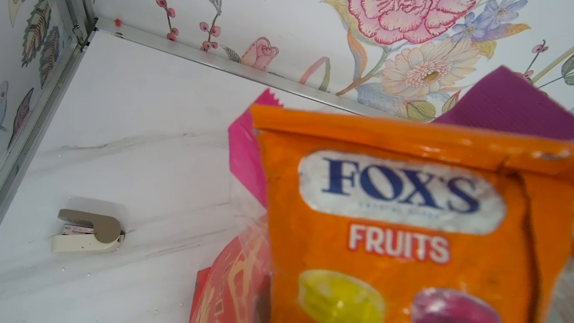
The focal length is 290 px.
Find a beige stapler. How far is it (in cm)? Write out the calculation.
Position in the image: (93, 232)
Edges: (63, 230), (123, 230)
Size in the image = 123 - 63 = 60 px
Actual size ≈ 5.8 cm
Distance from the camera = focal length * actual size / size in the image = 290 * 5.8 / 60 = 28.0 cm
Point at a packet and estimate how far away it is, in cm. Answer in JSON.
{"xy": [421, 220], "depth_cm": 6.2}
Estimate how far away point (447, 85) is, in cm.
48.0
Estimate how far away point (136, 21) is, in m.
0.443
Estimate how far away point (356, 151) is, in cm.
6.8
